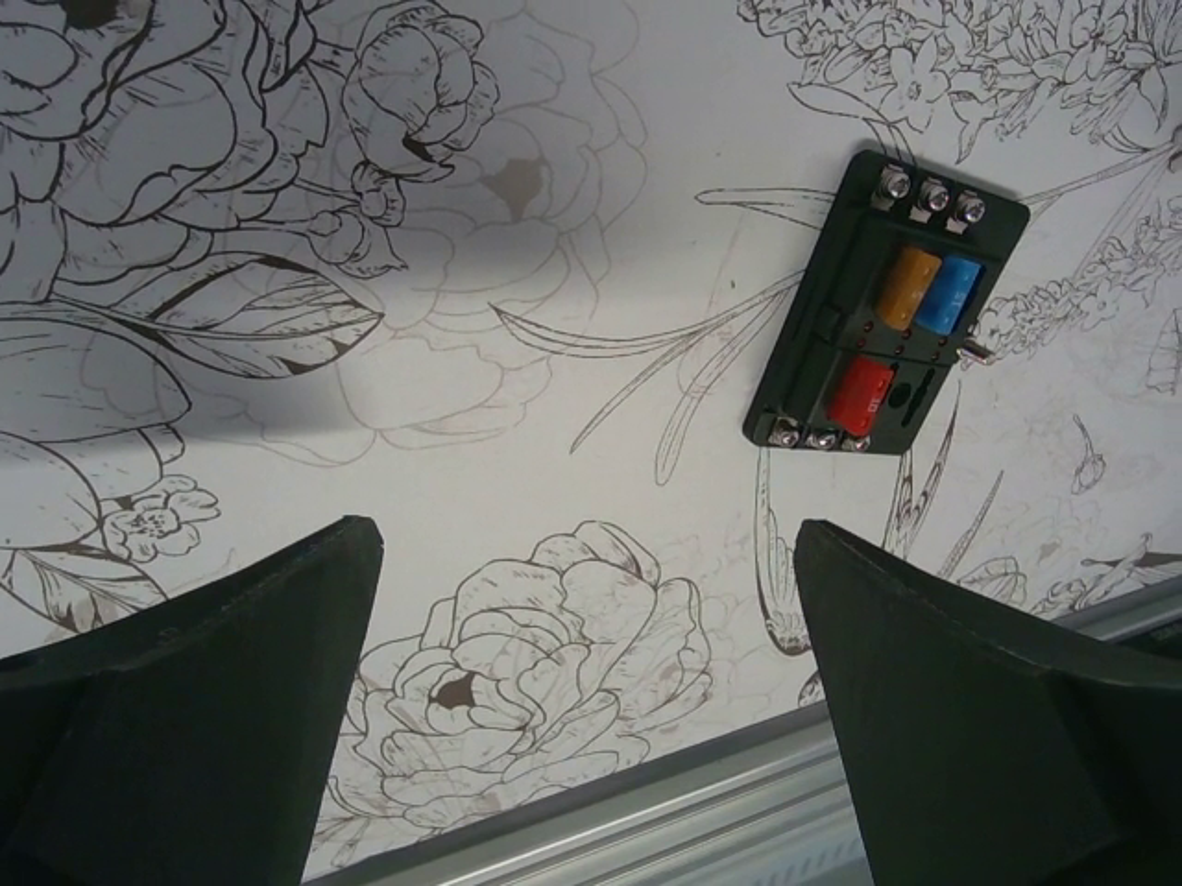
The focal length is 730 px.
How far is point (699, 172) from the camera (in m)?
0.170
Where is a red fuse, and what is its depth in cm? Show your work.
Position in the image: (863, 386)
Opposite edges: (843, 427), (876, 363)
Size in the image = √((876 - 843)² + (427 - 363)²) = 72 px
True size ≈ 1.9 cm
Distance = focal length · true size / size in the image = 730 · 1.9 / 72 = 19.3 cm
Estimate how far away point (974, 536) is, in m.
0.302
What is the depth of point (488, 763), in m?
0.252
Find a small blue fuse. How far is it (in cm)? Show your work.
Position in the image: (950, 290)
Opposite edges: (930, 328), (965, 259)
Size in the image = √((965 - 930)² + (328 - 259)²) = 77 px
True size ≈ 1.9 cm
Distance = focal length · true size / size in the image = 730 · 1.9 / 77 = 18.0 cm
